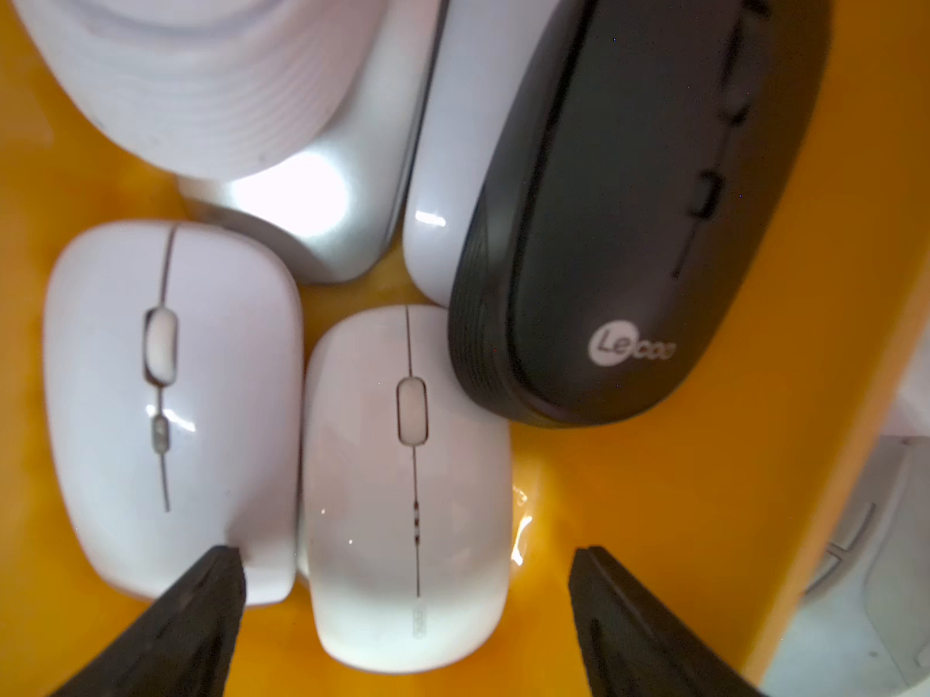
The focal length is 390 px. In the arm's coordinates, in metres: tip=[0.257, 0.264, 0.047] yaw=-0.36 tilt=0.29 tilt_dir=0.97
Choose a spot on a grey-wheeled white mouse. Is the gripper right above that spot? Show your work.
Grey-wheeled white mouse: pixel (165, 392)
Going straight down, the gripper lands at: (419, 549)
Offset right in the picture ≈ -0.060 m
Offset up in the picture ≈ 0.040 m
Picture right, in the arm's axes = (cos(yaw), sin(yaw)) = (cos(-0.36), sin(-0.36)) = (0.936, -0.352)
Picture up, in the arm's axes = (-sin(yaw), cos(yaw)) = (0.352, 0.936)
Move = offset right · picture right + offset up · picture up = -0.060 · (0.936, -0.352) + 0.040 · (0.352, 0.936) = (-0.042, 0.059) m
New position = tip + move = (0.257, 0.264) + (-0.042, 0.059) = (0.215, 0.323) m
Distance to move = √((-0.042)² + 0.059²) = 0.072 m
Lined up (within 0.02 m)? 0.072 ≥ 0.02, so no
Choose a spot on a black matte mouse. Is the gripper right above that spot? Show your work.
Black matte mouse: pixel (618, 241)
Going straight down, the gripper lands at: (419, 549)
Offset right in the picture ≈ 0.035 m
Offset up in the picture ≈ 0.072 m
Picture right, in the arm's axes = (cos(yaw), sin(yaw)) = (cos(-0.36), sin(-0.36)) = (0.936, -0.352)
Picture up, in the arm's axes = (-sin(yaw), cos(yaw)) = (0.352, 0.936)
Move = offset right · picture right + offset up · picture up = 0.035 · (0.936, -0.352) + 0.072 · (0.352, 0.936) = (0.058, 0.055) m
New position = tip + move = (0.257, 0.264) + (0.058, 0.055) = (0.315, 0.319) m
Distance to move = √(0.058² + 0.055²) = 0.080 m
Lined up (within 0.02 m)? 0.080 ≥ 0.02, so no
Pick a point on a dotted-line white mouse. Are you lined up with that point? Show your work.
Dotted-line white mouse: pixel (407, 471)
Going straight down, the gripper lands at: (419, 549)
Offset right in the picture ≈ -0.004 m
Offset up in the picture ≈ 0.019 m
Picture right, in the arm's axes = (cos(yaw), sin(yaw)) = (cos(-0.36), sin(-0.36)) = (0.936, -0.352)
Picture up, in the arm's axes = (-sin(yaw), cos(yaw)) = (0.352, 0.936)
Move = offset right · picture right + offset up · picture up = -0.004 · (0.936, -0.352) + 0.019 · (0.352, 0.936) = (0.003, 0.019) m
New position = tip + move = (0.257, 0.264) + (0.003, 0.019) = (0.260, 0.283) m
Distance to move = √(0.003² + 0.019²) = 0.019 m
Lined up (within 0.02 m)? 0.019 < 0.02, so yes
